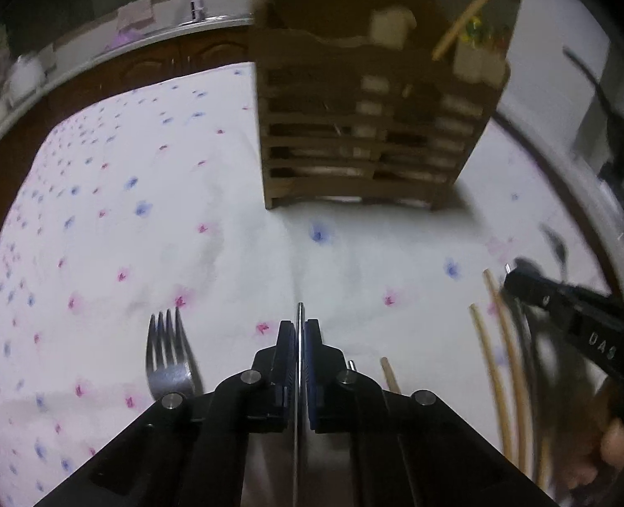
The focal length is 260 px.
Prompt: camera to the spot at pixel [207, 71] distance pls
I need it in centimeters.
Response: Around 31.4 centimeters.

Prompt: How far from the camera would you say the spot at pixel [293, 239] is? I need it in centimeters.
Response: The depth is 15.9 centimeters.

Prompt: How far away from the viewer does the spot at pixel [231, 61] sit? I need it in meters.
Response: Its depth is about 0.822 meters.

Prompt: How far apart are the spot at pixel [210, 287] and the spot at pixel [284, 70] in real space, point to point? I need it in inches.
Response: About 4.7 inches apart.

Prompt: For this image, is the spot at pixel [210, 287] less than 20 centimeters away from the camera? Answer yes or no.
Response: Yes.

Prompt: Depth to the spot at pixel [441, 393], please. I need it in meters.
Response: Roughly 0.115 meters.

